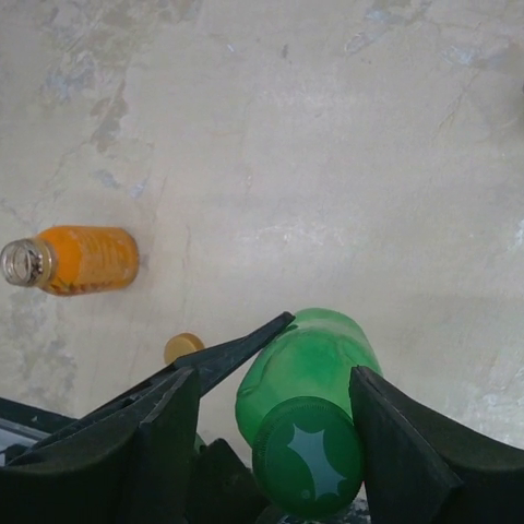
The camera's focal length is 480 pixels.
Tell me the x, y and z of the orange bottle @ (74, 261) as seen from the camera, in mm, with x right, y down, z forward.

(-172, -5, 394)

